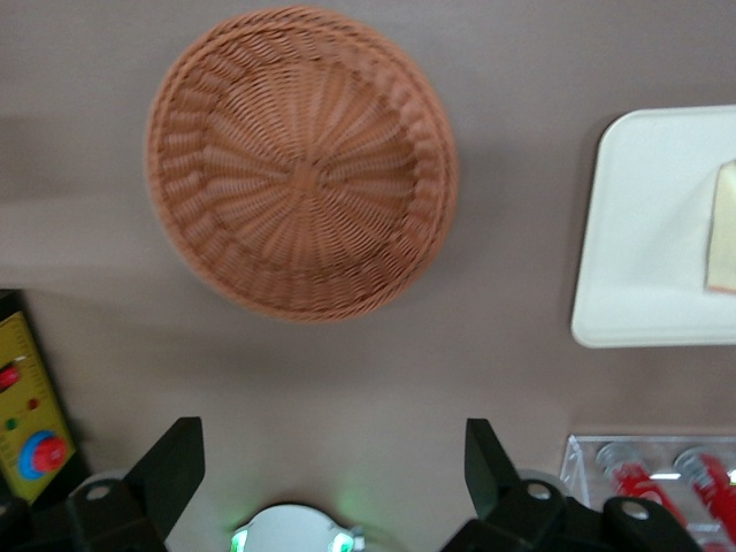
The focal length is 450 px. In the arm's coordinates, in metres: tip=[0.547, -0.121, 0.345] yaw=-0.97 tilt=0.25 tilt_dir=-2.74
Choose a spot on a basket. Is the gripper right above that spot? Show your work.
Basket: at (303, 158)
Where the gripper would land: (372, 207)
Offset right in the picture ≈ -0.070 m
Offset up in the picture ≈ 0.050 m
Picture right, in the arm's axes = (cos(yaw), sin(yaw)) = (cos(-0.97), sin(-0.97)) = (0.565, -0.825)
Picture up, in the arm's axes = (-sin(yaw), cos(yaw)) = (0.825, 0.565)
Move = offset right · picture right + offset up · picture up = -0.070 · (0.565, -0.825) + 0.050 · (0.825, 0.565) = (0.002, 0.086) m
Goal = tip + move = (0.547, -0.121) + (0.002, 0.086) = (0.549, -0.035) m
Length of the move = √(0.002² + 0.086²) = 0.086 m
Lined up (within 0.02 m)? 0.086 ≥ 0.02, so no
